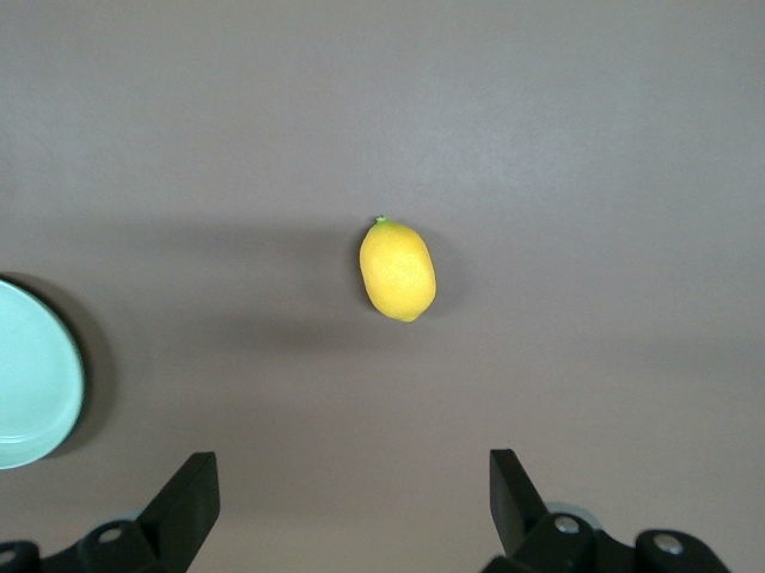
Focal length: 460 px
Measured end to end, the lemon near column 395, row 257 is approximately 9 cm.
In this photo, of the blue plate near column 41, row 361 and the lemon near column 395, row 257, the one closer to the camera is the lemon.
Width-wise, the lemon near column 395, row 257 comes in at 6 cm.
